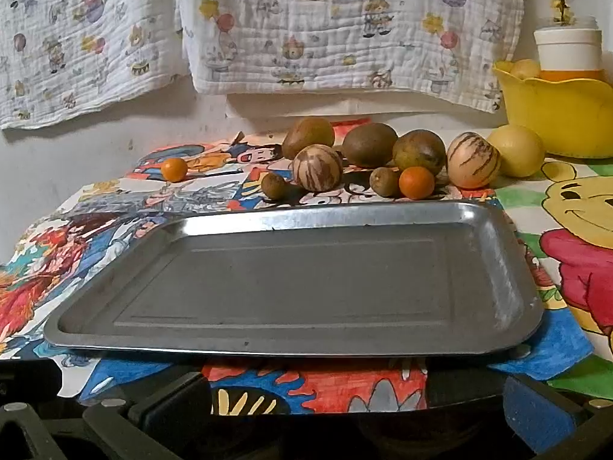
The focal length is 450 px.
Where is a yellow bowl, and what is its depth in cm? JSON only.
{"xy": [581, 117], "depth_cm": 41.4}
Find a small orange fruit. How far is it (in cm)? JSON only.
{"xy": [417, 182], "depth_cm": 40.1}
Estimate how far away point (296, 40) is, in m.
0.556
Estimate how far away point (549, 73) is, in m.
0.449
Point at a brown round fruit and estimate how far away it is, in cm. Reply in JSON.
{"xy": [316, 166], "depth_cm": 43.0}
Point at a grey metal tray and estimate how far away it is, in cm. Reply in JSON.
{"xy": [427, 278], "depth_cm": 28.3}
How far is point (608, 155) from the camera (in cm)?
44.0
